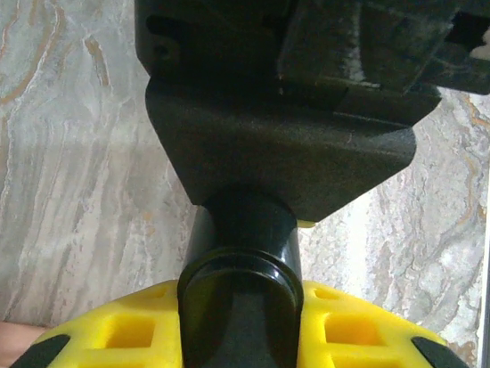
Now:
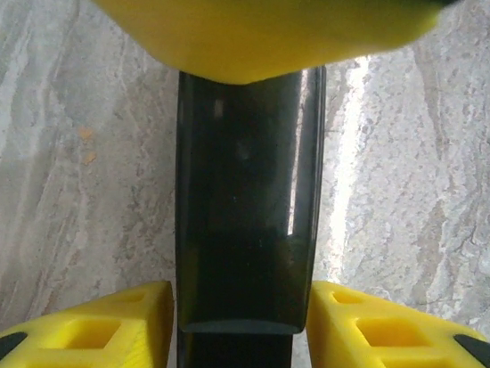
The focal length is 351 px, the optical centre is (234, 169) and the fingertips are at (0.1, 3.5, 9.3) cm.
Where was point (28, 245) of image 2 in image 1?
[115, 289]
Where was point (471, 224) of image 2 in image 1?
[410, 256]
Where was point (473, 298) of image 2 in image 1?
[417, 307]
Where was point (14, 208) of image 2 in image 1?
[106, 267]
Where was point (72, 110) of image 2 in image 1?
[138, 201]
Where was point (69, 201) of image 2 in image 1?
[139, 260]
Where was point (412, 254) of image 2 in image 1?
[369, 280]
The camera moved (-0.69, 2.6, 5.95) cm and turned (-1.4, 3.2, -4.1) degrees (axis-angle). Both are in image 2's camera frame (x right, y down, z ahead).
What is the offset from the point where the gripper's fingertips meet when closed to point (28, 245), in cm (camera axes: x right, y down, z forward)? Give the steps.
In image 1: (115, 289)
Lens distortion: small
Corrected for the turn = (115, 289) rotated by (1.4, -3.2, 4.1) degrees = (86, 272)
Parallax in x = 86 - 28 = 58 px
Pixels from centre = 86 - 234 = -148 px
Depth = (focal length × move right - pixels from centre × move ahead) / parallax = (351 × (-0.69) - (-148) × 5.95) / 58 = (-242.19 - (-880.6)) / 58 = 638.41 / 58 = 11.0 cm
Right of the camera = (x - centre x) × depth / focal length = (28 - 234) × 11.0 / 351 = -6.5 cm
Down from the camera = (y - centre y) × depth / focal length = (245 - 169) × 11.0 / 351 = 2.4 cm
Offset = (right, down, depth) - fingertips = (-6.5, 2.4, 11.0) - (0.1, 3.5, 9.3) = (-6.6, -1.1, 1.7) cm
Is that point where the fingertips would close? no
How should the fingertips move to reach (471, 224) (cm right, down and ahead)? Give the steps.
In image 1: (410, 256)
Lens distortion: small
Corrected for the turn = (410, 256) rotated by (1.4, -3.2, 4.1) degrees = (379, 256)
Parallax in x = 379 - 471 = -92 px
Pixels from centre = 379 - 234 = 145 px
Depth = (focal length × move right - pixels from centre × move ahead) / parallax = (351 × (-0.69) - 145 × 5.95) / (-92) = (-242.19 - 862.75) / (-92) = -1104.94 / (-92) = 12.0 cm
Right of the camera = (x - centre x) × depth / focal length = (471 - 234) × 12.0 / 351 = 8.1 cm
Down from the camera = (y - centre y) × depth / focal length = (224 - 169) × 12.0 / 351 = 1.9 cm
Offset = (right, down, depth) - fingertips = (8.1, 1.9, 12.0) - (0.1, 3.5, 9.3) = (8.0, -1.6, 2.7) cm
Is that point where the fingertips would close? no
